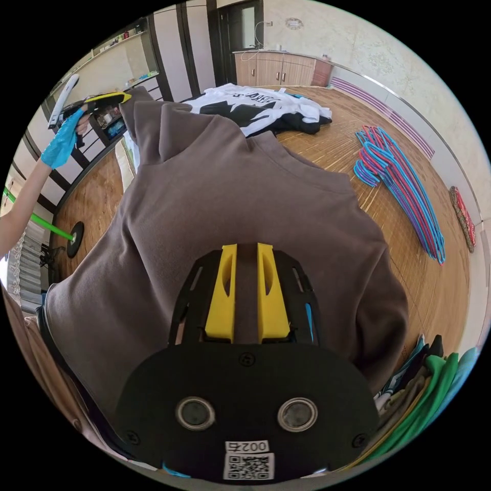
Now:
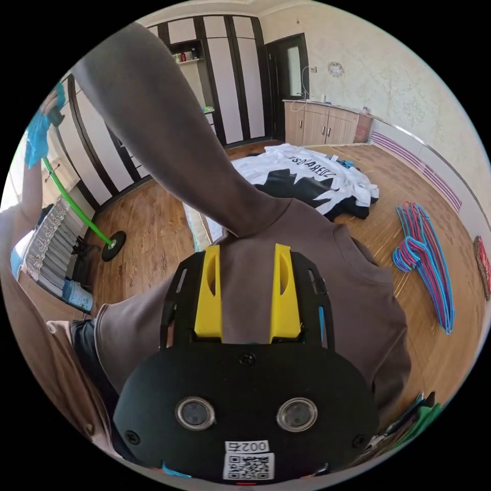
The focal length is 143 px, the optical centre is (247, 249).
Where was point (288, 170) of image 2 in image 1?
[225, 102]
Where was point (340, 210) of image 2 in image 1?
[284, 127]
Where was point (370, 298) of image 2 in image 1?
[328, 203]
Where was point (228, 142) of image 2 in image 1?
[175, 101]
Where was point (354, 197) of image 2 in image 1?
[300, 114]
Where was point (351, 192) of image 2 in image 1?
[296, 109]
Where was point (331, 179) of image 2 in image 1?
[273, 103]
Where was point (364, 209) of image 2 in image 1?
[314, 126]
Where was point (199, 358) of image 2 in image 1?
on the gripper
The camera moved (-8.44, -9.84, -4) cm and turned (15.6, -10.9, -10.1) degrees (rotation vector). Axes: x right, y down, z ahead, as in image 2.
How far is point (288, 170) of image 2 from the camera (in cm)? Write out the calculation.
Match in image 1: (225, 102)
Lens distortion: too large to triangulate
Depth ≈ 53.6 cm
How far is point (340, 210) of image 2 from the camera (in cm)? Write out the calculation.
Match in image 1: (284, 127)
Lens distortion: too large to triangulate
Depth ≈ 38.8 cm
